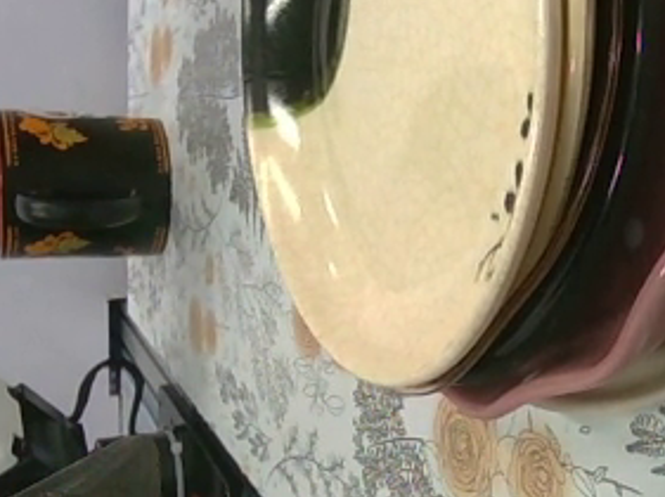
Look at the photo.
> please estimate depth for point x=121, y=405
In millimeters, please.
916mm.
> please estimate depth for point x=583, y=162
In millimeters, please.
161mm.
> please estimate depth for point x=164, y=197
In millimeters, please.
676mm.
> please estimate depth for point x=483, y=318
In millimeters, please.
177mm.
